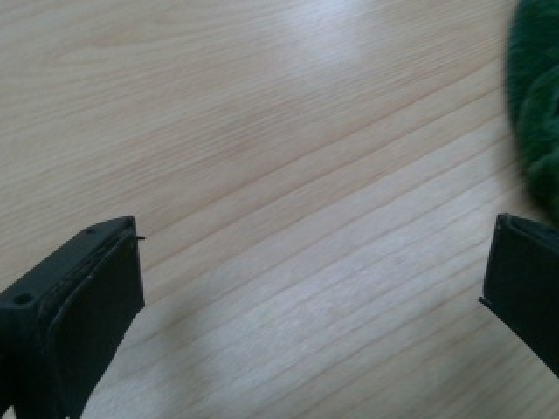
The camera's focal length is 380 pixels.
further back: the spot at pixel 268,175 or the spot at pixel 203,397: the spot at pixel 268,175
the spot at pixel 538,283 distance from viewpoint: 8 centimeters
the spot at pixel 516,124 distance from lens: 14 centimeters
the spot at pixel 151,231 z distance from camera: 12 centimeters
sensor-to-spot at pixel 510,159 distance: 13 centimeters
